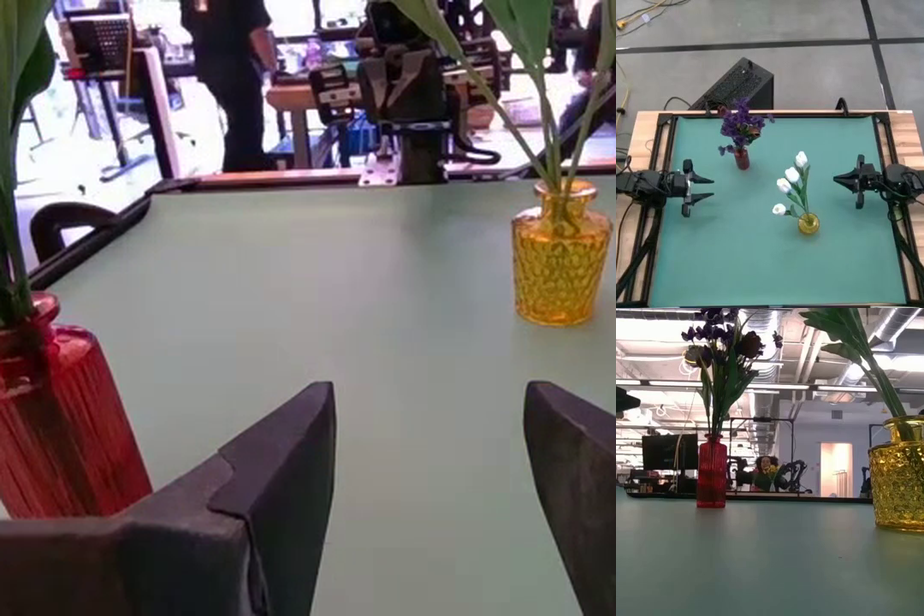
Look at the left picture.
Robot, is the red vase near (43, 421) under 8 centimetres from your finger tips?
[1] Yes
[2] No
[2] No
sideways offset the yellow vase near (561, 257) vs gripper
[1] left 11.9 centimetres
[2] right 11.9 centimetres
[2] right 11.9 centimetres
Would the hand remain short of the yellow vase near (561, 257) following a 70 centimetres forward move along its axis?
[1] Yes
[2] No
[2] No
